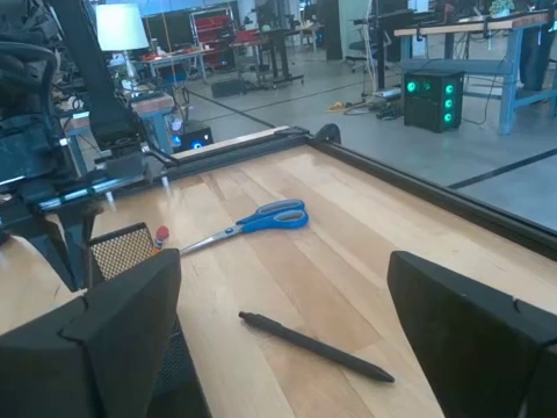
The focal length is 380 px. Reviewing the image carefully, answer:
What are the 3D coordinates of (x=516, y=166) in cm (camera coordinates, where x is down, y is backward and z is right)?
(-28.3, -258.5, 158.3)

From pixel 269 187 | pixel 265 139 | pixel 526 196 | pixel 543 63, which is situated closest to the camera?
pixel 269 187

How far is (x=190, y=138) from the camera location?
2807 millimetres

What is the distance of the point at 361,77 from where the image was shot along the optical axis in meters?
4.550

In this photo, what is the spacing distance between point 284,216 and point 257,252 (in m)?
0.076

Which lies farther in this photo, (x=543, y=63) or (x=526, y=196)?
(x=543, y=63)

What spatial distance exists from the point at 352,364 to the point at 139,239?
0.218 m

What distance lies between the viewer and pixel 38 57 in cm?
28.6

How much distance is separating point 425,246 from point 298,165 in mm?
349

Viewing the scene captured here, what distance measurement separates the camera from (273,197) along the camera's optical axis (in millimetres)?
610

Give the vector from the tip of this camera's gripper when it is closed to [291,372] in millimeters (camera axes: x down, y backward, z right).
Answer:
(111, -189, 6)

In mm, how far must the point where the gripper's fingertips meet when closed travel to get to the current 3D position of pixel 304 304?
271

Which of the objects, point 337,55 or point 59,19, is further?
point 337,55

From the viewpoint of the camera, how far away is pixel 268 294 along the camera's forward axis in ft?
1.284

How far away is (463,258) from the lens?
401mm

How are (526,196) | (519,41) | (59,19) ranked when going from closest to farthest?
(59,19) → (526,196) → (519,41)

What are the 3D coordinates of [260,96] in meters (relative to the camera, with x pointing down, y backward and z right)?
(-1.311, -4.396, -0.220)

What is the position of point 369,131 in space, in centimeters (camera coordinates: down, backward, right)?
(-75.5, -373.1, 88.1)

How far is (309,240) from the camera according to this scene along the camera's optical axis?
0.476m

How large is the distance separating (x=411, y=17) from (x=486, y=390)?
156.85 inches

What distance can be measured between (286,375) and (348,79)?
464.3cm

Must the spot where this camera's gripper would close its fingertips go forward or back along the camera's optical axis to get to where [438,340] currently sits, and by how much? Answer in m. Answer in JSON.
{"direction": "back", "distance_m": 0.022}

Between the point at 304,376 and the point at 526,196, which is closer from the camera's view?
the point at 304,376

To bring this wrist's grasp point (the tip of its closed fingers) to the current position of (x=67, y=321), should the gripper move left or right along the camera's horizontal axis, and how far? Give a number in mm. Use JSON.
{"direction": "left", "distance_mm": 39}

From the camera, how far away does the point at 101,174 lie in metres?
0.325

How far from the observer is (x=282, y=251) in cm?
46.2

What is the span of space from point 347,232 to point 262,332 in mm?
190
